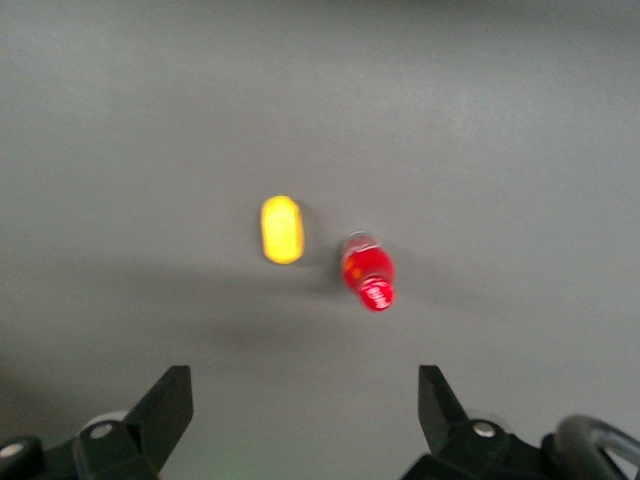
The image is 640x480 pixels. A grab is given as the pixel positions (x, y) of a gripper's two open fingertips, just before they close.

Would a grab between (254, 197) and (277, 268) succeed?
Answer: No

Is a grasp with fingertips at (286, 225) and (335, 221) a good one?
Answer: No

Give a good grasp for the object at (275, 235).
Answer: [[257, 229], [310, 228]]

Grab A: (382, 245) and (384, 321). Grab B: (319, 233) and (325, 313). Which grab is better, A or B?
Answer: A

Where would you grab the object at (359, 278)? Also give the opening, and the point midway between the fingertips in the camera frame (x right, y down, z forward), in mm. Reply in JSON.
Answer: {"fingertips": [[339, 271], [405, 289]], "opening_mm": 62, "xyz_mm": [43, 35, 343]}

